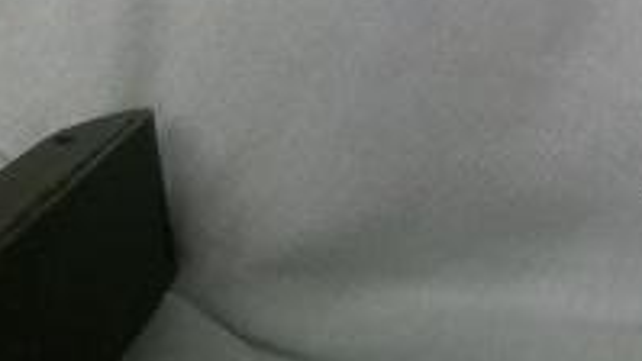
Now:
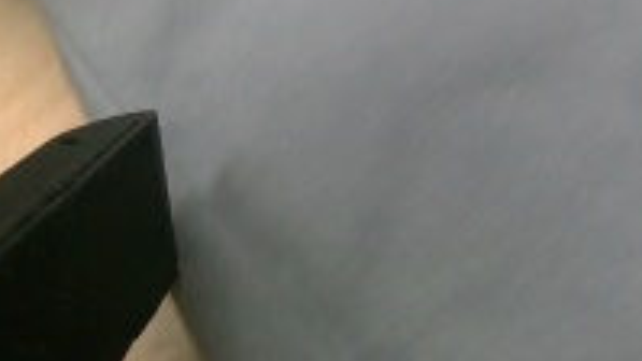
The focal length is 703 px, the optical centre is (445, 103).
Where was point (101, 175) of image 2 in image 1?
on the gripper
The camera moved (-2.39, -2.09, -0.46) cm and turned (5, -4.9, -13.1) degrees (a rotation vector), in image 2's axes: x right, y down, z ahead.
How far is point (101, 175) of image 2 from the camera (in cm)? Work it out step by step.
In image 1: it moves with the camera, so can't triangulate
Estimated depth: about 7.3 cm
